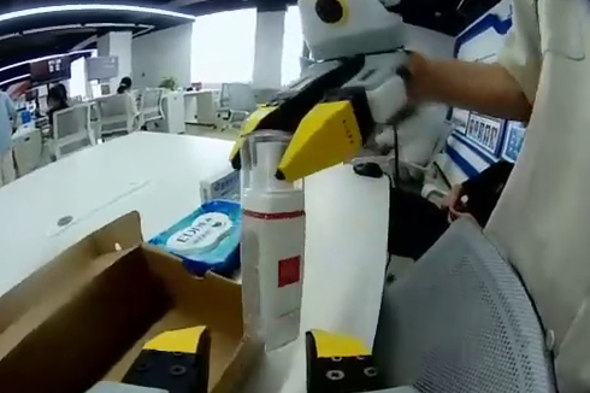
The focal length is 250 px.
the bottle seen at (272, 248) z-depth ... 119 millimeters.
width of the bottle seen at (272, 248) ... 31 millimeters.
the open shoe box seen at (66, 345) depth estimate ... 165 millimeters.
